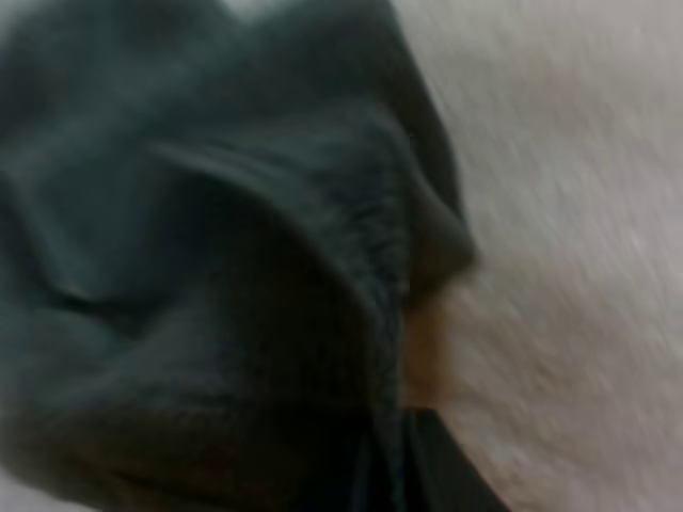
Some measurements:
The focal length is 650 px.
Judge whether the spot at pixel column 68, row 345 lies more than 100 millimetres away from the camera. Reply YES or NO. YES
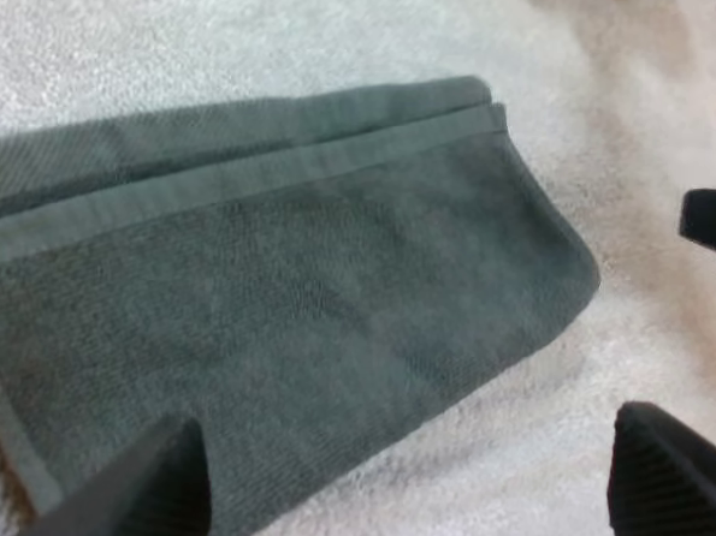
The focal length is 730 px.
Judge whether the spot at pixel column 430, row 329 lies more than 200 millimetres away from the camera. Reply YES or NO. YES
